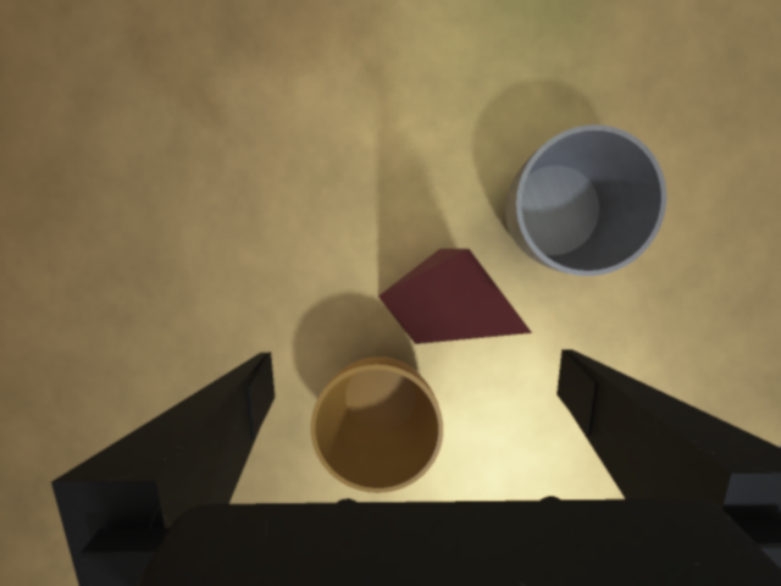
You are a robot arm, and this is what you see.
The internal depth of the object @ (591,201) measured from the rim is 6 centimetres.
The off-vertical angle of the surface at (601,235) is 15 deg.
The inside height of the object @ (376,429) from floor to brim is 6 centimetres.
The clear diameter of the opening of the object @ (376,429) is 8 centimetres.
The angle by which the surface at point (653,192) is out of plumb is 1 deg.
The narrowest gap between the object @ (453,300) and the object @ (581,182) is 4 centimetres.
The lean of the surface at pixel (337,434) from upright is 13 deg.
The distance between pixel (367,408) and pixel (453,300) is 14 centimetres.
